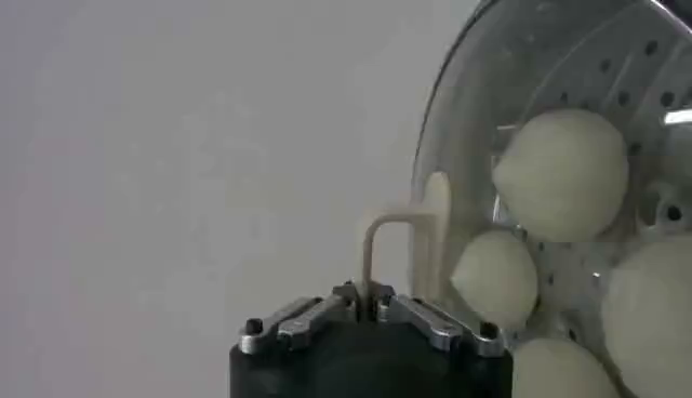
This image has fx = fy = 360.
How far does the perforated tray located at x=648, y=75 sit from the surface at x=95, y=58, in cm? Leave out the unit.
53.4
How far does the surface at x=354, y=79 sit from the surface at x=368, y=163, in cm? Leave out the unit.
10.9
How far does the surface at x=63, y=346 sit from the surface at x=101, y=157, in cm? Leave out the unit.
27.3
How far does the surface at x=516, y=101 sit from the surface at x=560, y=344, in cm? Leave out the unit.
16.1
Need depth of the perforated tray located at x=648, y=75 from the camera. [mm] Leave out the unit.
176
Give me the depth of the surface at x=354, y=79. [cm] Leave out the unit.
44.6
